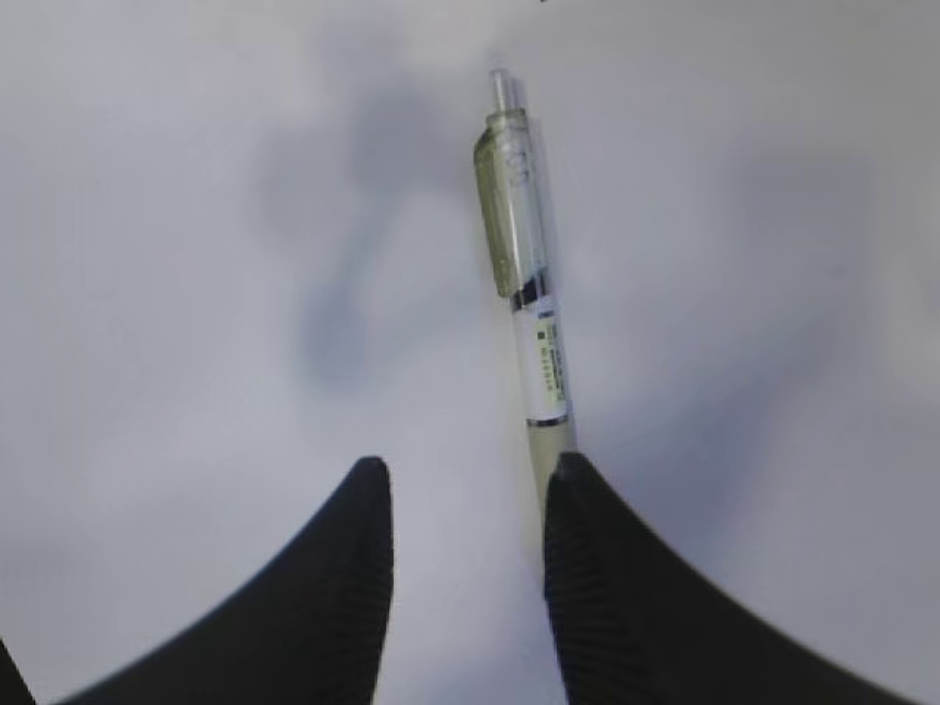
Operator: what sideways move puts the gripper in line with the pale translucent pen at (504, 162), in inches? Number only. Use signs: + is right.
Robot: 0.5
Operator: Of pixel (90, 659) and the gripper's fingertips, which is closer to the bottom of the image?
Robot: pixel (90, 659)
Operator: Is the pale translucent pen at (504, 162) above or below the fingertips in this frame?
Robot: above
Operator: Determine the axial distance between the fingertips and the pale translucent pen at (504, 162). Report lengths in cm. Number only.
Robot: 9.8
